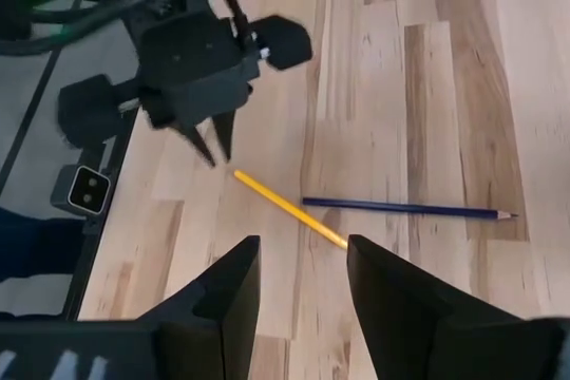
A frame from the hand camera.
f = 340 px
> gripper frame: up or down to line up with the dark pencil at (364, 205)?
down
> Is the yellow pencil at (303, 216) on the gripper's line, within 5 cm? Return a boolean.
false
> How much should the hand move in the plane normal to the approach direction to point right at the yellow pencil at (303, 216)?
2 cm right / 8 cm down
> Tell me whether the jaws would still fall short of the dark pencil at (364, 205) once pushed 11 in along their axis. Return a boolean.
false
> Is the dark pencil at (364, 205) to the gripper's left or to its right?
right
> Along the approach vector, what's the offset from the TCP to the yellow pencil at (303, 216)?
about 19 cm
